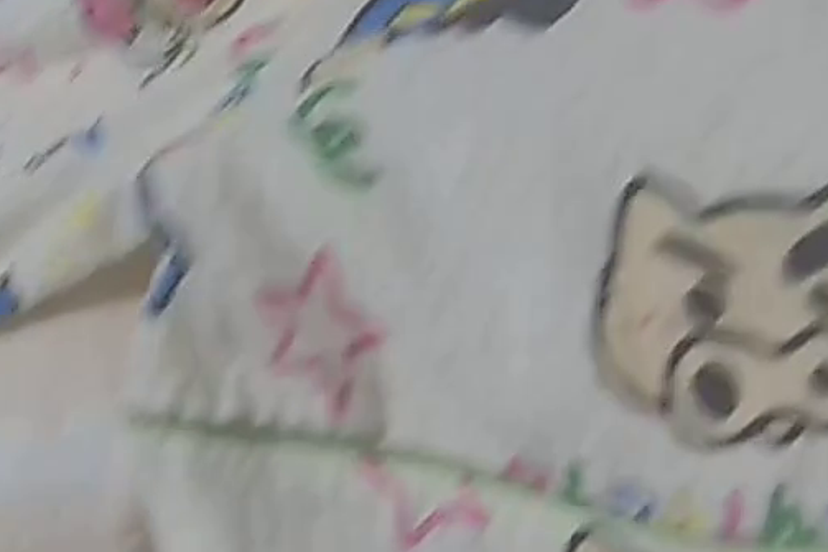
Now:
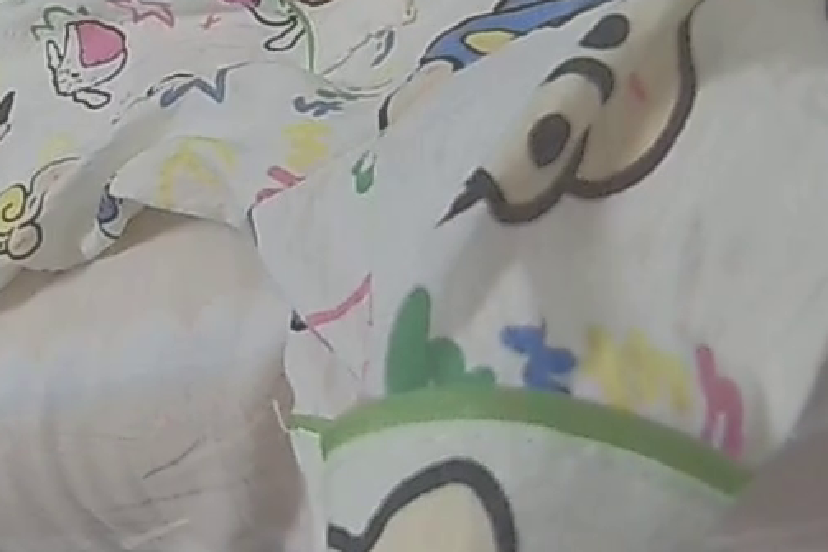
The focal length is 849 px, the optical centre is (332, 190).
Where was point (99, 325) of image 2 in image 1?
out of view
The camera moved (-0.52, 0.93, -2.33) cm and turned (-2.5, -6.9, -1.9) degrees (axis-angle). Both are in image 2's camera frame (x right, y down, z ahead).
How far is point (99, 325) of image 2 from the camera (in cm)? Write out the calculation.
In image 1: out of view, so can't triangulate
Depth ≈ 21.9 cm
